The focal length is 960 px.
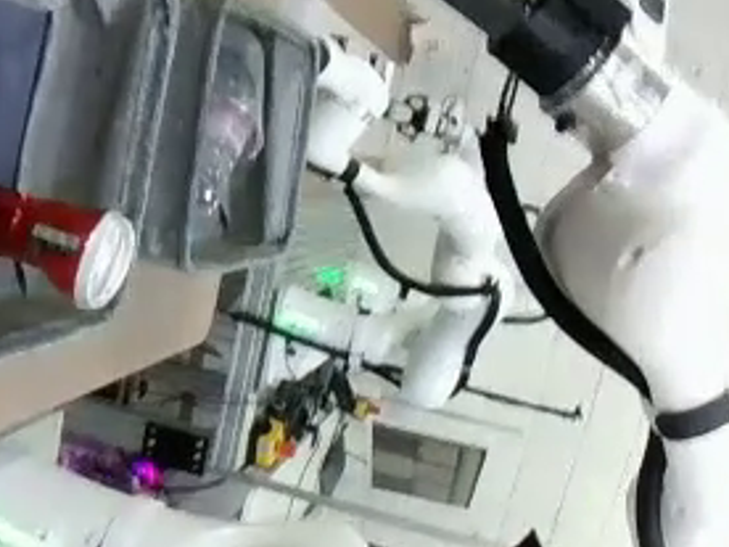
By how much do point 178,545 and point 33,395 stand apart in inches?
10.63

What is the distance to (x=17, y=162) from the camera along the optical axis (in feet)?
1.86

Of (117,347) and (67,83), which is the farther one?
(117,347)

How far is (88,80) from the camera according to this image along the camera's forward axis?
1.935 ft

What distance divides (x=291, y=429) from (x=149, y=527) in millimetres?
1329

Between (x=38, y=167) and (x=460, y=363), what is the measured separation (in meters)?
1.41

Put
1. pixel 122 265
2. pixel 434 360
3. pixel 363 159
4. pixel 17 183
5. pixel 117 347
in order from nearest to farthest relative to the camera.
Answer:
pixel 122 265, pixel 17 183, pixel 117 347, pixel 363 159, pixel 434 360

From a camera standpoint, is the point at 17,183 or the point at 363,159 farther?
the point at 363,159

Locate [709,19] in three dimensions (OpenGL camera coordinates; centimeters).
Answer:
(132.3, 94.7, -339.7)

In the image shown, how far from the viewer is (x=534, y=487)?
349.6cm

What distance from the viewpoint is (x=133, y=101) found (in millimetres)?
585

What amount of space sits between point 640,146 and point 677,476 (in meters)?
0.21

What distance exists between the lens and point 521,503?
3.52 m

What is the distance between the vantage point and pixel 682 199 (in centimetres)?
59.4

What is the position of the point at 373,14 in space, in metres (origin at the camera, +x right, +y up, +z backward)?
(0.037, 0.661, -2.406)

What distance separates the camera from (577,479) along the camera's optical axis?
3.42m

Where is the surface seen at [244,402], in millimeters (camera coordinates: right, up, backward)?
(-251, -274, -2009)

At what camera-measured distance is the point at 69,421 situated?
2.03 metres

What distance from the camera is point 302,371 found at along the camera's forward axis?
2.11 meters

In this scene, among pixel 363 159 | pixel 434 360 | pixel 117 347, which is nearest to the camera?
pixel 117 347

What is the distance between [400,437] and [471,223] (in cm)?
148.2

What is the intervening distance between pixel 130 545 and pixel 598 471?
279.1 cm
